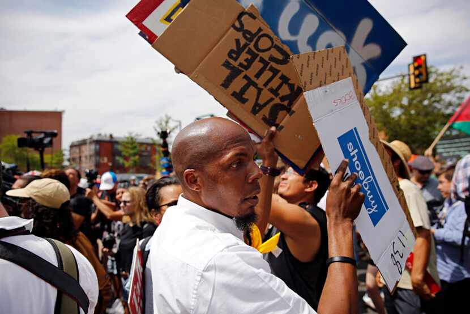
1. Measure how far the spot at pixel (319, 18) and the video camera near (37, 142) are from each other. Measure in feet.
11.3 feet.
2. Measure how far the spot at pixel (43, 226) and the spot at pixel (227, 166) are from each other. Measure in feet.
3.7 feet.
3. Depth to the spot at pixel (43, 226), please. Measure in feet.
7.1 feet.
